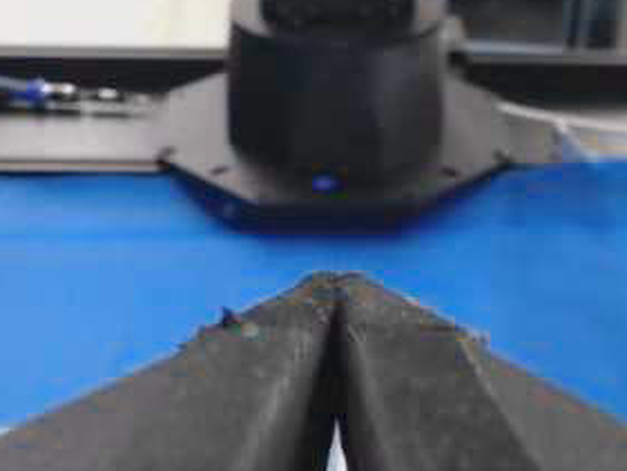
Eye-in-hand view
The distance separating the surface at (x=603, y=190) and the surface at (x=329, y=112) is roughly 161 millimeters.
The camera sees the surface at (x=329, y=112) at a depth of 754 millimeters.
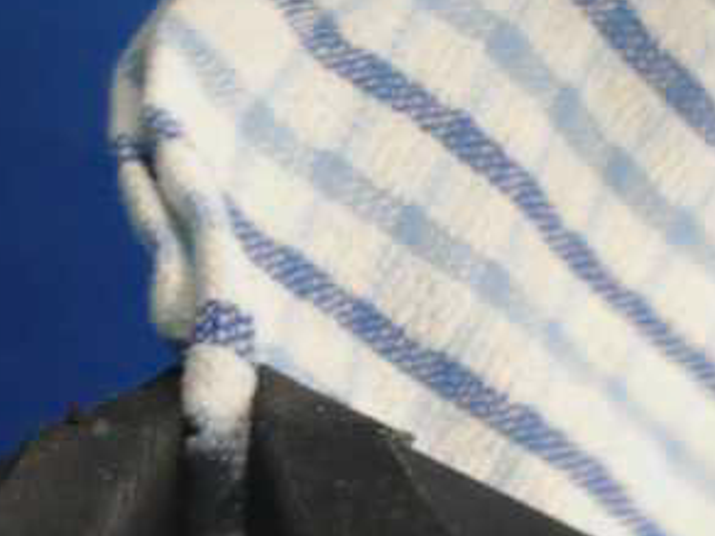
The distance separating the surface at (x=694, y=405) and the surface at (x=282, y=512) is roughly 127 millimeters.
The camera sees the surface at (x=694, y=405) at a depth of 227 millimeters.
